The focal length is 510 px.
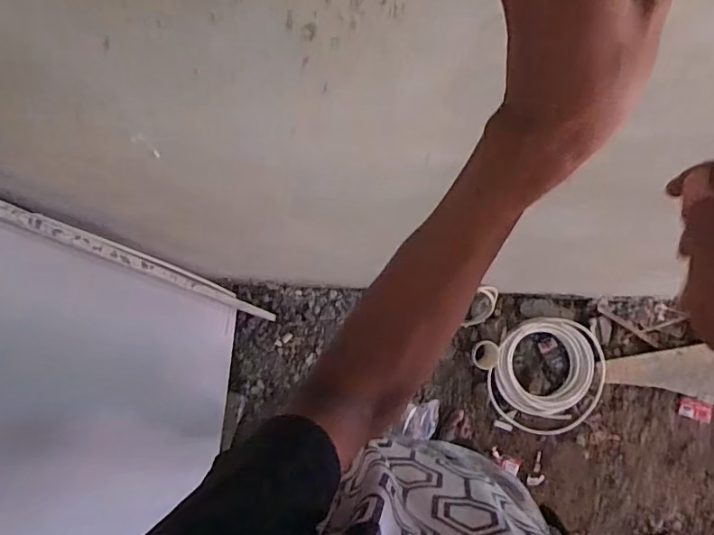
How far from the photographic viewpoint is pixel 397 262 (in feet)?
1.096

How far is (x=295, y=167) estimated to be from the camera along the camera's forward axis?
0.591 metres

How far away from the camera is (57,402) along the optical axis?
2.743ft

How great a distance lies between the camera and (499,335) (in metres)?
1.427

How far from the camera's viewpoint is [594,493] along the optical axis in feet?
4.517

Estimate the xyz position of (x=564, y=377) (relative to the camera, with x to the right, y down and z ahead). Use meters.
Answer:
(0.574, 0.304, 1.417)

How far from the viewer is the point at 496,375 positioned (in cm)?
139.6

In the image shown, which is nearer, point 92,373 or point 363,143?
point 363,143

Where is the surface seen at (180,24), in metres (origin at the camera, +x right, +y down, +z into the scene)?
(-0.127, -0.175, 0.366)

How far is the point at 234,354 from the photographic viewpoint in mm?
1401

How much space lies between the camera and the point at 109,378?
93.2 centimetres

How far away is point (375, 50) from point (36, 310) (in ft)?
2.077

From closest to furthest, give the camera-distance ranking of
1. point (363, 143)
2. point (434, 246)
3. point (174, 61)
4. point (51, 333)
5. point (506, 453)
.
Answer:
point (434, 246) → point (174, 61) → point (363, 143) → point (51, 333) → point (506, 453)

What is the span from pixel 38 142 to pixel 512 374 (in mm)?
1204

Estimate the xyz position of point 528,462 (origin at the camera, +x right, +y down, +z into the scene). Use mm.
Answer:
(462, 525, 1380)

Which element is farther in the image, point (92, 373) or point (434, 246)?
point (92, 373)

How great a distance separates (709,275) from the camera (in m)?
0.273

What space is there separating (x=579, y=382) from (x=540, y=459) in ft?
0.772

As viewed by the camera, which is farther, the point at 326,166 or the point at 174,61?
the point at 326,166

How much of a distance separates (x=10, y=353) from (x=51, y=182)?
25.1 centimetres

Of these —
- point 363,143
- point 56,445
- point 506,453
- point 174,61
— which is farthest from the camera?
point 506,453

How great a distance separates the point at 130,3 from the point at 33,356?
619 mm

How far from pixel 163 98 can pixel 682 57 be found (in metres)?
0.426
